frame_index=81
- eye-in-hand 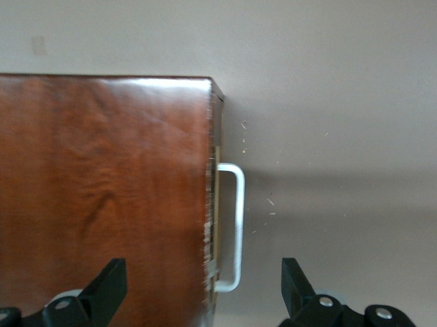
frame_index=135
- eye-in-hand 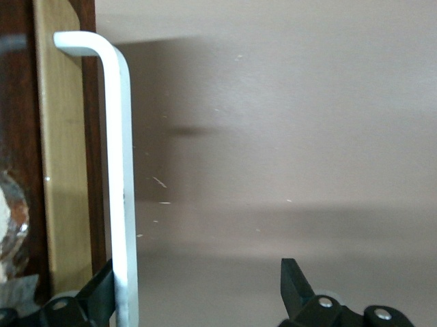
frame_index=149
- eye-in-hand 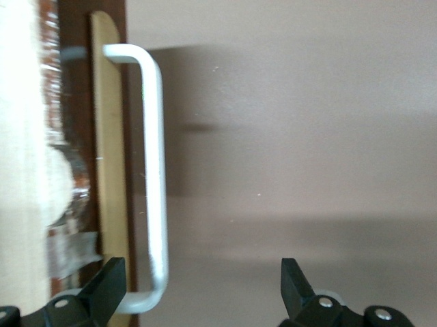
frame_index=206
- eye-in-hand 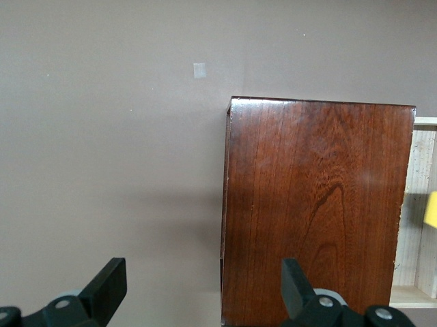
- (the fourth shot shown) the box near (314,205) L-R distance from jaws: right: 144 mm
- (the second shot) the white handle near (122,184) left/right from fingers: left: 38 mm
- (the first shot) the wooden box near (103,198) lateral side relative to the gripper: left
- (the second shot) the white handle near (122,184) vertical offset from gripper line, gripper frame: up: 57 mm
